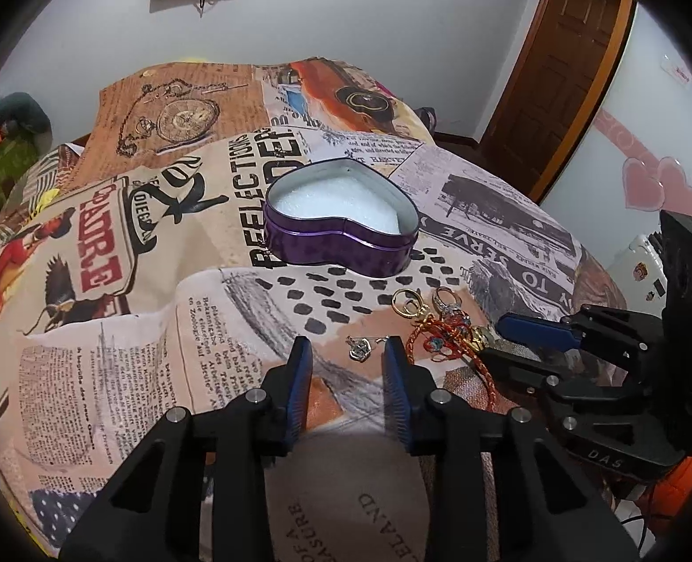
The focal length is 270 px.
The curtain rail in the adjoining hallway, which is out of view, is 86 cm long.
1. Compute the depth of the bedspread @ column 127, row 301 in camera coordinates. Answer in inches. Roughly is fine.
Around 5 in.
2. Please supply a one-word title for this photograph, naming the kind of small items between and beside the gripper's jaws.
Jewellery
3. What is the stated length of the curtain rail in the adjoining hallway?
86 cm
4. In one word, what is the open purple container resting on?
Bedspread
5. Please tell me the depth of point column 330, row 118 as seen from the camera. Answer in inches. Roughly is fine.
The depth is 20 in.
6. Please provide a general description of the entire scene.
A bed is covered with a newspaper-print bedspread, on which an open purple heart-shaped tin and some small pieces of jewellery lie. Black gripper jaws extend into the foreground, and another black device is visible on the right. A brown door and a pale wall with pink heart decorations appear in the background.
7. Looking at this photo, is the purple heart-shaped tin @ column 339, row 226 or point column 572, row 261 farther from where the picture was taken?
Point column 572, row 261 is the farther one.
